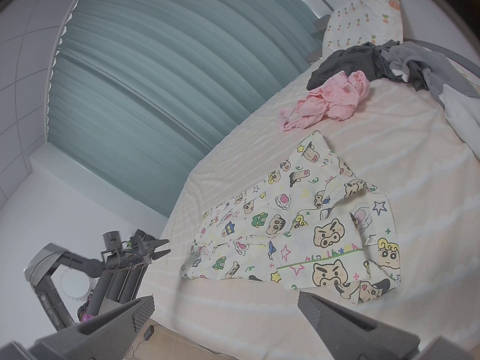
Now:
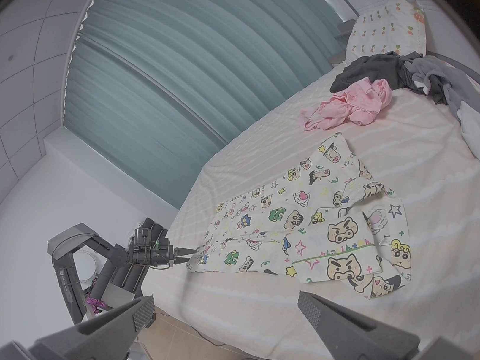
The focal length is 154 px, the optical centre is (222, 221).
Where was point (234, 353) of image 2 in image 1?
[234, 359]
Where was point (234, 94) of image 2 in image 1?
[214, 100]
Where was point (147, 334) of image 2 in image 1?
[146, 347]
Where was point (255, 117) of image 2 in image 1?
[237, 122]
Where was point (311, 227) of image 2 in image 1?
[295, 230]
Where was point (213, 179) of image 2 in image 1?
[199, 186]
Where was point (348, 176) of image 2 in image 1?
[329, 175]
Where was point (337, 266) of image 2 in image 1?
[323, 272]
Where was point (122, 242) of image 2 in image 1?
hidden
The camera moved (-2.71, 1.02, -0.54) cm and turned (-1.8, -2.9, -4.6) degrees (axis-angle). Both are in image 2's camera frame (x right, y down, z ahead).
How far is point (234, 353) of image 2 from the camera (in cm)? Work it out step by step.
Same point in image 1: (234, 359)
Lens distortion: too large to triangulate
Estimated depth ~ 66.6 cm
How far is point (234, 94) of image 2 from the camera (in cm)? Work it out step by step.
Same point in image 1: (214, 100)
Lens distortion: too large to triangulate
Estimated depth ~ 120.3 cm
